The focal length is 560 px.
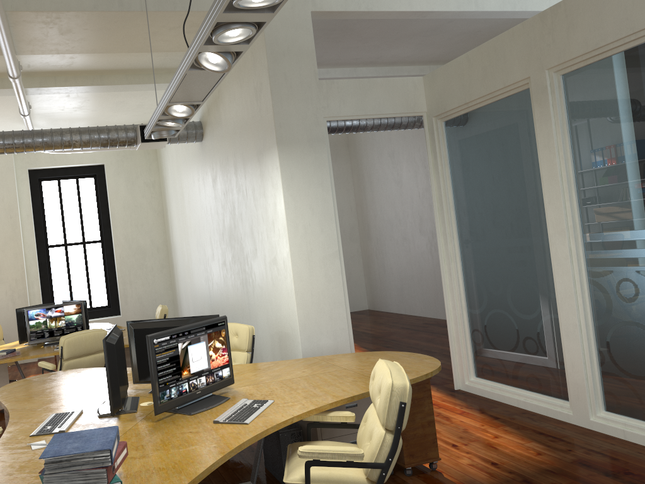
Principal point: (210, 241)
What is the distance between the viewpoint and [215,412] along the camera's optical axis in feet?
11.8

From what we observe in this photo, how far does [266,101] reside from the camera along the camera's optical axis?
577 centimetres

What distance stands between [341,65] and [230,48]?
6.14 m

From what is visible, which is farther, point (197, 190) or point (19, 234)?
point (19, 234)

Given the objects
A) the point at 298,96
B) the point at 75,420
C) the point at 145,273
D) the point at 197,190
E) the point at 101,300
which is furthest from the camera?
the point at 101,300

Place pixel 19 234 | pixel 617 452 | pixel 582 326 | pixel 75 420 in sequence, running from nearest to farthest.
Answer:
pixel 75 420 → pixel 617 452 → pixel 582 326 → pixel 19 234

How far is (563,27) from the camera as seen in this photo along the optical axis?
4.38 m

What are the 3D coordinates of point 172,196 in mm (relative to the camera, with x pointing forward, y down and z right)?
(11178, -914, -773)

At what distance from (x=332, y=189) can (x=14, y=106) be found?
564 centimetres

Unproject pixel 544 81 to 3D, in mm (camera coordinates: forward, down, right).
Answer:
(4595, -1319, 2744)

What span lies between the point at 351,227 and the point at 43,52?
9.17m

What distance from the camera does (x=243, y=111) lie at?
6499mm

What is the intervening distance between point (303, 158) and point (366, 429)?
316 centimetres

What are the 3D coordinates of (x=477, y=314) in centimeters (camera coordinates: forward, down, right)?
(575, 74, 275)

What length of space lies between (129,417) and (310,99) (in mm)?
3666

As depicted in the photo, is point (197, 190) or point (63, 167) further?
point (63, 167)

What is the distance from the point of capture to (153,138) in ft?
16.5

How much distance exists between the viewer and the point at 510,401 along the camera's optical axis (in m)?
5.33

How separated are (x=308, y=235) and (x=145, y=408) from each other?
2.59 metres

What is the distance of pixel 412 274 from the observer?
1156cm

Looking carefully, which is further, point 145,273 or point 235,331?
point 145,273

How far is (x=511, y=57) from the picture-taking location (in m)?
4.89

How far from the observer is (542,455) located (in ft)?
13.5
